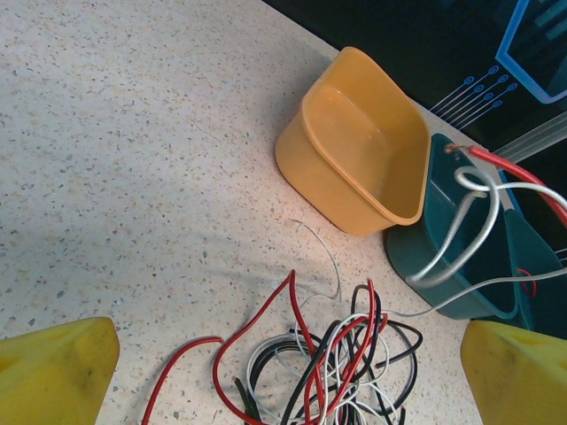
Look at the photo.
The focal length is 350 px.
how far to the orange bin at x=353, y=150 from the fingertips
a: 200.2 centimetres b: 115.4 centimetres c: 38.3 centimetres d: 66.5 centimetres
Answer:
c
